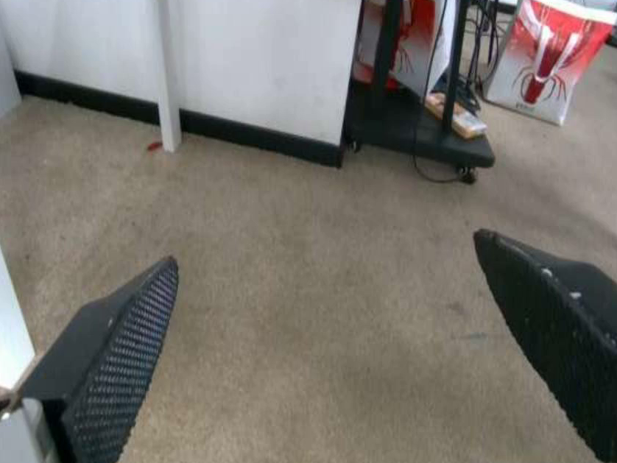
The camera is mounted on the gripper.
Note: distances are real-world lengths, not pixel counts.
> How far apart, point to point, are the point at (388, 403) and the point at (188, 375)?
roughly 30.5cm
> am i right that the point at (185, 234) is further from camera than the point at (188, 375)
Answer yes or no.
yes
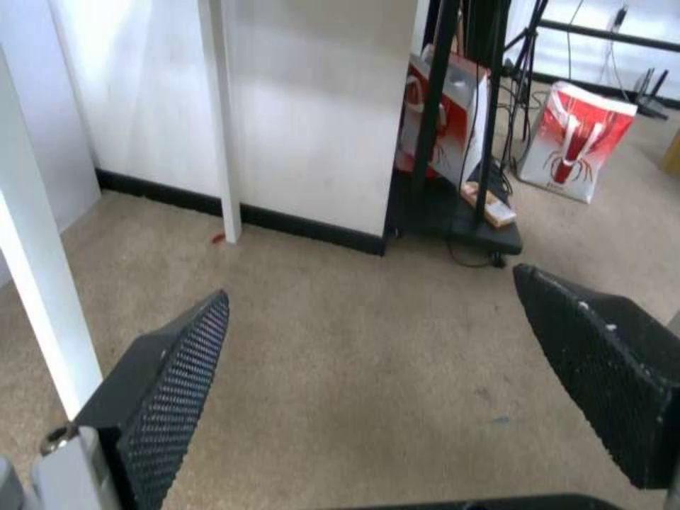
> How far apart, point to point, are the point at (195, 116) and the point at (460, 164)?
roughly 78.1cm
> am i right that the point at (593, 394) is further from camera than the point at (242, 278)
Answer yes or no.
no
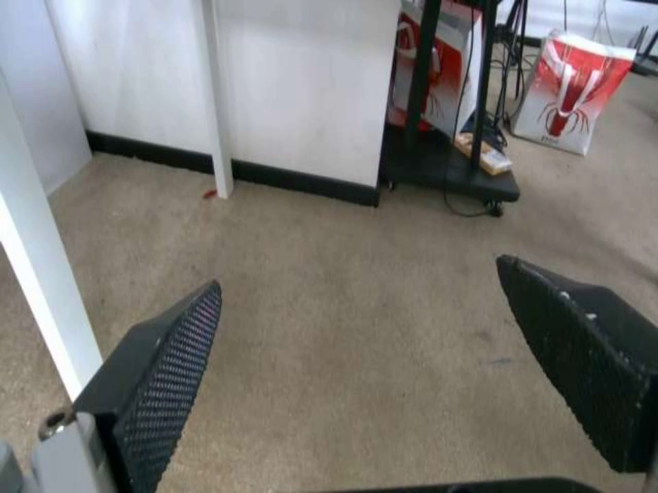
> How far apart, point to point, are the point at (407, 335) and the point at (251, 172)?
roughly 57.4cm
> am i right that the point at (580, 202) is further from camera than the point at (184, 184)
Answer yes or no.
yes
